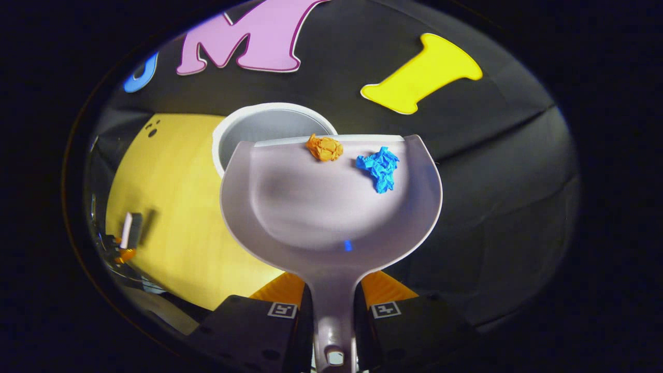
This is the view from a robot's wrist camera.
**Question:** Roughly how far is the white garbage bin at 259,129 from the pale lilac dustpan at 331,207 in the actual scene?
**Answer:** approx. 28.7 centimeters

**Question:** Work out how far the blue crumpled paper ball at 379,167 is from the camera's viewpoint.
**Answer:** approx. 17.1 centimeters

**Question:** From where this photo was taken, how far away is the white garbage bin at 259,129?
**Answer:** approx. 32.7 centimeters

